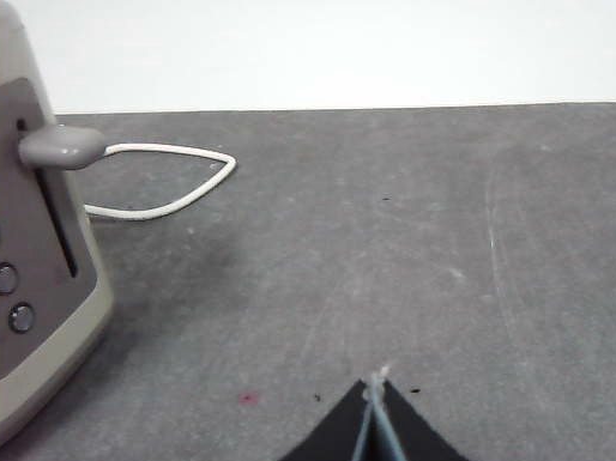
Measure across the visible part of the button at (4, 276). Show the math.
Physical span ≈ 1.3 cm
Edges: (4, 264), (4, 293)
Span in pixels = 293 - 264 = 29 px
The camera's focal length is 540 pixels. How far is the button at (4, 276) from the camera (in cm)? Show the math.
Distance from the camera = focal length * physical span / span in pixels = 540 * 1.3 / 29 = 24.2 cm
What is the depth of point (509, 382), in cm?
29.4
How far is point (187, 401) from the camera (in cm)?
28.1
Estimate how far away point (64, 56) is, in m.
0.651
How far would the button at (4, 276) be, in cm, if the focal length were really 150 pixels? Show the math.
Distance from the camera = focal length * physical span / span in pixels = 150 * 1.3 / 29 = 6.7 cm
